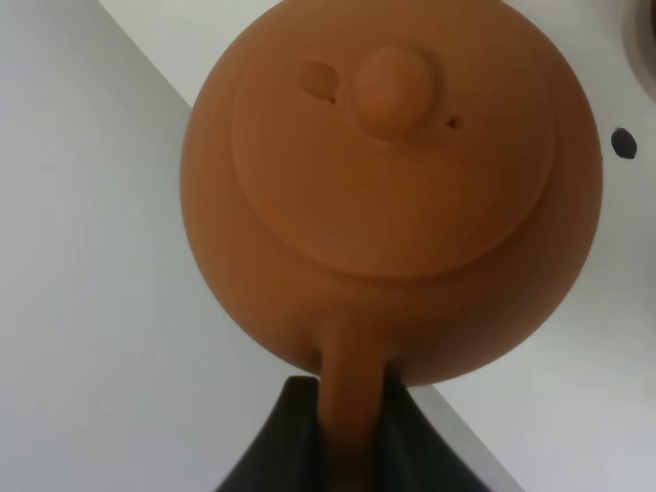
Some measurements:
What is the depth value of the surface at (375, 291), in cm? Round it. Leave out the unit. 10
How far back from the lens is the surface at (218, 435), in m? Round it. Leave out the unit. 0.37
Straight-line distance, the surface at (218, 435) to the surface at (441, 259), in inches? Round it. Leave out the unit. 12
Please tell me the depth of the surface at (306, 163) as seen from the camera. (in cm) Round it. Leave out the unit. 10
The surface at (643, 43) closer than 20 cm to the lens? yep
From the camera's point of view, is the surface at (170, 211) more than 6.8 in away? yep
